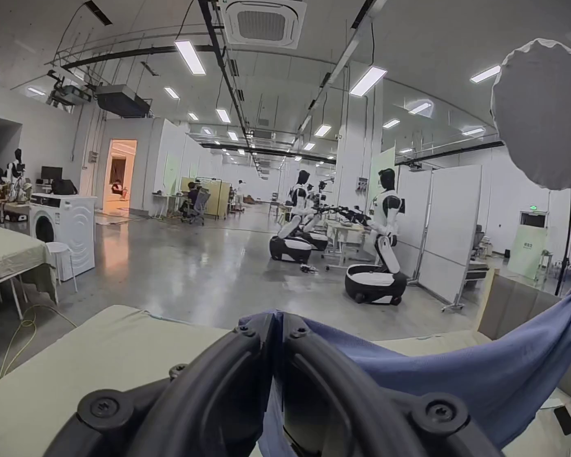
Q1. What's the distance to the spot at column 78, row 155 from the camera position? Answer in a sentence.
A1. The estimated depth of the spot at column 78, row 155 from the camera is 15.8 ft.

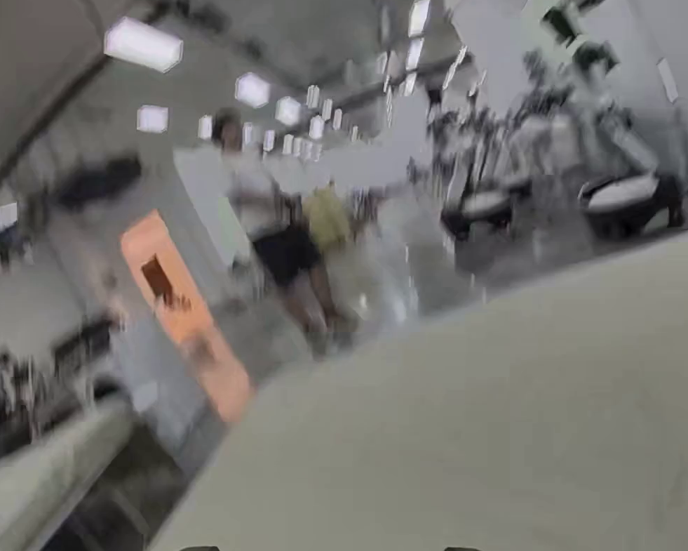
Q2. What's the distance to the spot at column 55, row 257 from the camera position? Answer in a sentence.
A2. The estimated depth of the spot at column 55, row 257 from the camera is 21.7 ft.

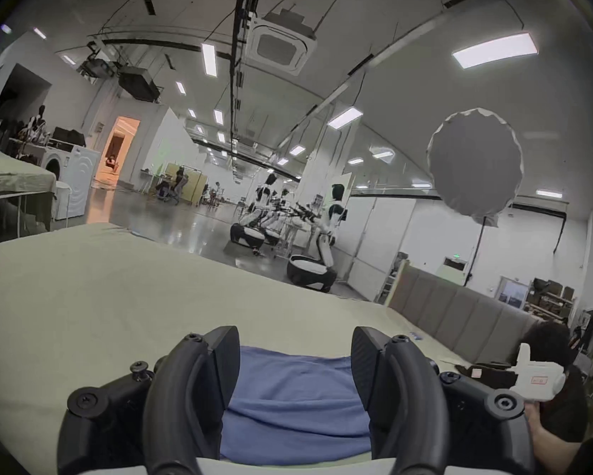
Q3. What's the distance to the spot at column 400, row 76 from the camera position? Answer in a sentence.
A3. The estimated depth of the spot at column 400, row 76 from the camera is 11.5 ft.

